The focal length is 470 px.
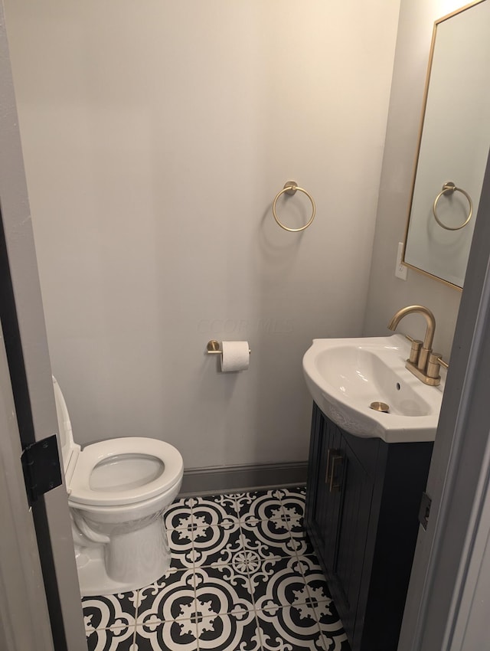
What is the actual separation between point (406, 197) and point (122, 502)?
1510mm

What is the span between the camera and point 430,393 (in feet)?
4.63

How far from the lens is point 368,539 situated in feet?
4.44

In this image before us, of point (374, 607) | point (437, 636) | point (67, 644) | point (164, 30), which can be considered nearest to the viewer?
point (437, 636)

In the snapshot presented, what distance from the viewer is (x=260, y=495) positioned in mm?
2312

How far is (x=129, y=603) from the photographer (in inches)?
68.3

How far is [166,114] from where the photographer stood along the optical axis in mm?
1757

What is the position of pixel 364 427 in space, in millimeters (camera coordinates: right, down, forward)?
(320, 275, 1266)

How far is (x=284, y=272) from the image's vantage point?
2031mm

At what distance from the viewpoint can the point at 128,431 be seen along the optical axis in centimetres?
215

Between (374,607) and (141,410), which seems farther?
(141,410)

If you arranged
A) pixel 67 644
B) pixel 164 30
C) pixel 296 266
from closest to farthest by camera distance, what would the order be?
1. pixel 67 644
2. pixel 164 30
3. pixel 296 266

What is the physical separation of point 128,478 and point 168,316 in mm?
686

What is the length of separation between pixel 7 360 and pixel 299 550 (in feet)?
5.44

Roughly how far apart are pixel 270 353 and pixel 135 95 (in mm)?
1175

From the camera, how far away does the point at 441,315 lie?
156cm

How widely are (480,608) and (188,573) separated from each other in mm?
1399

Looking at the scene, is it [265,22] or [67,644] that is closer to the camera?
[67,644]

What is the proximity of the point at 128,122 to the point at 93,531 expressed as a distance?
153cm

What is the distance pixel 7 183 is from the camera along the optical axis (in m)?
0.64

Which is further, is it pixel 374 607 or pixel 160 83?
pixel 160 83

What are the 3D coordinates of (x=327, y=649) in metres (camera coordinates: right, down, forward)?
(0.27, 1.08, 1.57)

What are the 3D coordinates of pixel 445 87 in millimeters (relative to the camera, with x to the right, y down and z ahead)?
(634, -753, 1493)
